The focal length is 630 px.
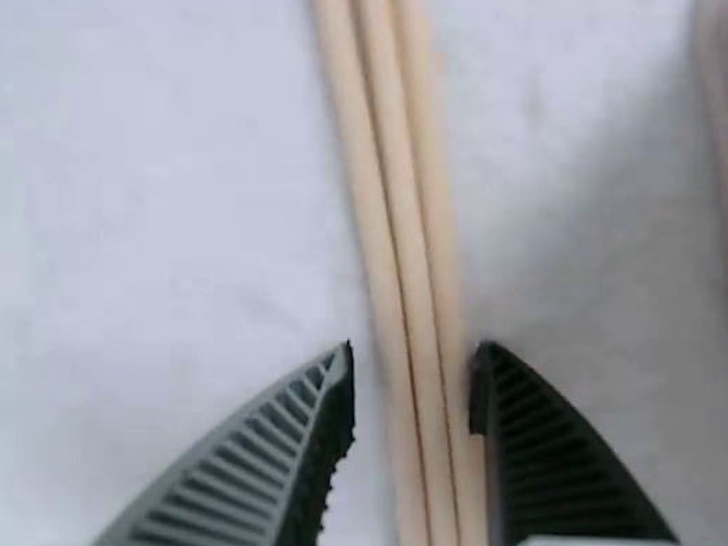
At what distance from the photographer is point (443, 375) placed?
13.0 cm

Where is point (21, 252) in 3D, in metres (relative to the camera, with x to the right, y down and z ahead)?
(-0.071, -0.004, 0.134)

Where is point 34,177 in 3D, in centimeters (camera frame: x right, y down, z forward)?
(-6.6, -1.9, 13.0)

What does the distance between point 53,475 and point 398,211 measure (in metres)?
0.097

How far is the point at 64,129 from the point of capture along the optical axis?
12.7 cm

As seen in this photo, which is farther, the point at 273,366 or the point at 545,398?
the point at 273,366

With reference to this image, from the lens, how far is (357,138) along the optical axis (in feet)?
0.393

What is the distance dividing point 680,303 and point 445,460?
56mm

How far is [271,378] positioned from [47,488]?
0.189 feet

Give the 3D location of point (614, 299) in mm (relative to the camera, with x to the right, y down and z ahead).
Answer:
(50, 5, 124)

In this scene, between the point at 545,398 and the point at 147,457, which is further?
the point at 147,457

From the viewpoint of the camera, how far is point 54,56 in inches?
4.89

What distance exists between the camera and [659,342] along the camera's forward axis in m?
0.124

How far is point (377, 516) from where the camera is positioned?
137 mm

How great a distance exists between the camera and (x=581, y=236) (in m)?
0.122

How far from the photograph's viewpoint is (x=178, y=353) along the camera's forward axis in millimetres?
135

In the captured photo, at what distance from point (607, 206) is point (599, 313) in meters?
0.022

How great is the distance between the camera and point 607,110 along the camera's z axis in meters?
0.116

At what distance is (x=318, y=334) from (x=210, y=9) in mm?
67

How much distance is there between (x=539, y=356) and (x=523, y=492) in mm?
43
